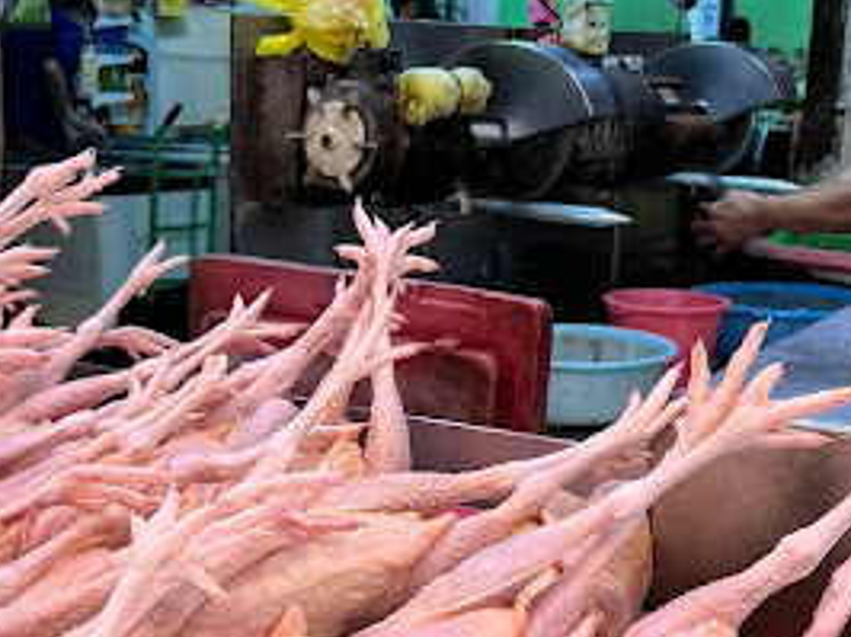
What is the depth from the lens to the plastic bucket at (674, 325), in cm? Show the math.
Edges: (605, 297), (717, 338)
Actual size across the line of sight ≈ 32.1 cm
Size in pixels = √((717 − 605)² + (338 − 297)²) = 119 px
Focal length ≈ 1430 px
Depth = focal length × actual size ÷ size in pixels = 1430 × 32.1 ÷ 119 = 385.7 cm
